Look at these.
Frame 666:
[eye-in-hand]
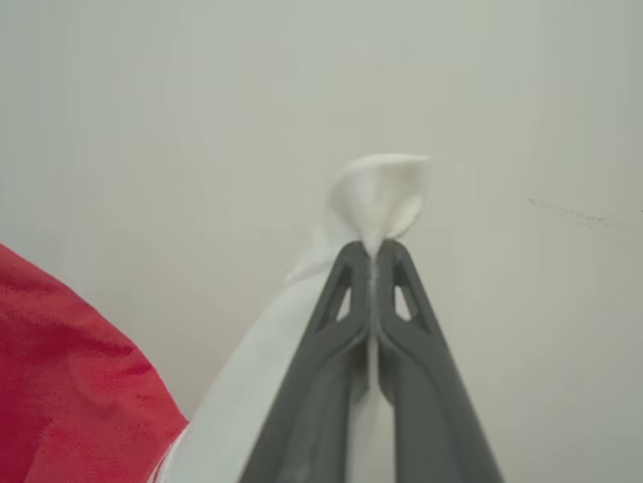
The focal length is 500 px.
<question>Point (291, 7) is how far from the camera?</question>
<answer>41.0 centimeters</answer>
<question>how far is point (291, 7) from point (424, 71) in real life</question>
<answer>12.6 centimeters</answer>
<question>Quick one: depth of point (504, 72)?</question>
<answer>35.8 centimeters</answer>
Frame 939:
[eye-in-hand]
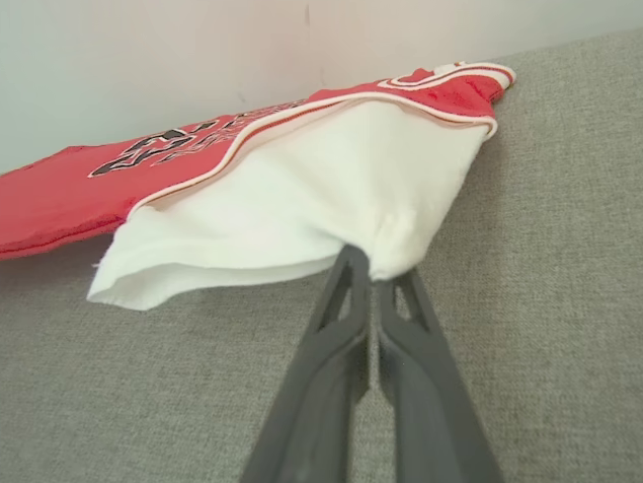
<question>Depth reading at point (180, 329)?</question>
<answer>21.0 centimeters</answer>
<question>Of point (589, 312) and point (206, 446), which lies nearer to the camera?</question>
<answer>point (589, 312)</answer>
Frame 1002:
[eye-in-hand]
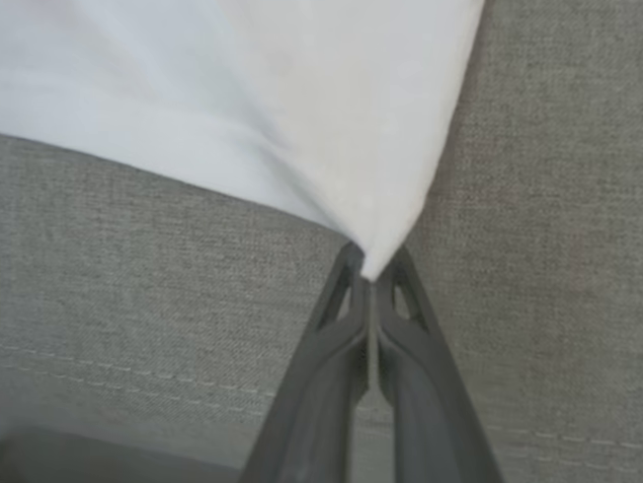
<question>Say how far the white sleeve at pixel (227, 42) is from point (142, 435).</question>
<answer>10.6 centimeters</answer>
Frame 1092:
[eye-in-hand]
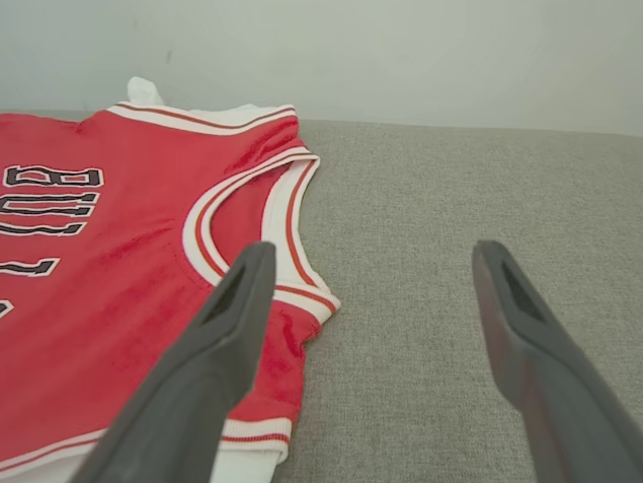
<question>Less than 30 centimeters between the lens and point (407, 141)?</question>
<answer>no</answer>
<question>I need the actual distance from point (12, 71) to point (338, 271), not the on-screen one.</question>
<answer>56.7 centimeters</answer>
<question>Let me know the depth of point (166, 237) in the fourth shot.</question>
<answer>28.8 centimeters</answer>
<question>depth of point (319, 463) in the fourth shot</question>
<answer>19.7 centimeters</answer>
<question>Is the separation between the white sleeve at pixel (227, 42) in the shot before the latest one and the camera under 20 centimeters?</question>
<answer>yes</answer>
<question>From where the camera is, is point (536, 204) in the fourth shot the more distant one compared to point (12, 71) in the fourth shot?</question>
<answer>no</answer>
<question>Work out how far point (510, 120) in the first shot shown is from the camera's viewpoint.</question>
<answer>36.1 centimeters</answer>
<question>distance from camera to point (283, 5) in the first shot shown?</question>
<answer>41.2 centimeters</answer>
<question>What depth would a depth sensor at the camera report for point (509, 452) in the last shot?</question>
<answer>19.6 centimeters</answer>
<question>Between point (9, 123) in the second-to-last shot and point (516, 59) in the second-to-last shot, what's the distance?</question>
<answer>13.5 centimeters</answer>
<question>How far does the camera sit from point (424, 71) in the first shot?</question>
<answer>37.8 centimeters</answer>
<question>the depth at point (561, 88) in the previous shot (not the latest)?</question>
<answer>10.2 centimeters</answer>
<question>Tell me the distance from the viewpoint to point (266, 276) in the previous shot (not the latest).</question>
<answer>12.5 centimeters</answer>
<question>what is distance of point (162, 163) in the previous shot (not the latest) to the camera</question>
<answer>13.1 centimeters</answer>
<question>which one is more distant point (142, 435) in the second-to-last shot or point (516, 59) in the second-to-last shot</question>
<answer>point (142, 435) in the second-to-last shot</answer>
